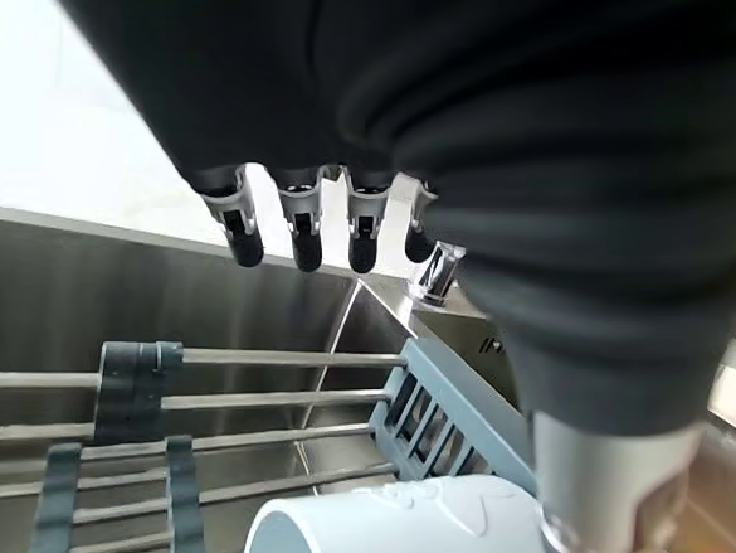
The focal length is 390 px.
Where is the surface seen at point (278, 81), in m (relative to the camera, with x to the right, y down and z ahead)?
(-0.014, -0.031, 0.066)

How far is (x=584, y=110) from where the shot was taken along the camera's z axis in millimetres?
45

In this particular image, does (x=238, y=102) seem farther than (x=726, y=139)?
Yes

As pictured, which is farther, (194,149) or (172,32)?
(194,149)

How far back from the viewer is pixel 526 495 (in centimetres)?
16.1

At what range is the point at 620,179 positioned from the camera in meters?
0.046

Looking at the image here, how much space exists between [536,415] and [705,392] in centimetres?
2.5

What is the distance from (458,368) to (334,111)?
0.208 metres

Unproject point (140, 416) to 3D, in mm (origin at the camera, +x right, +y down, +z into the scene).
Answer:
(-102, 63, 178)

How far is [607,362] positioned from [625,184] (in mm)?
25

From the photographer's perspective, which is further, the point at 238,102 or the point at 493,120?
the point at 238,102

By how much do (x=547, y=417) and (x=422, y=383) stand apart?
7.16 inches

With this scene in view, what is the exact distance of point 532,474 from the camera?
0.588 ft

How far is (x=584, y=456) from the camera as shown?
68mm

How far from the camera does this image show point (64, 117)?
0.483 metres

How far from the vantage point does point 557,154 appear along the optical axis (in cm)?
4.8

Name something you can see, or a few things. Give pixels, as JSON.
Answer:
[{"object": "cup", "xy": [390, 534]}]

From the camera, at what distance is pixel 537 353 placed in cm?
6.2
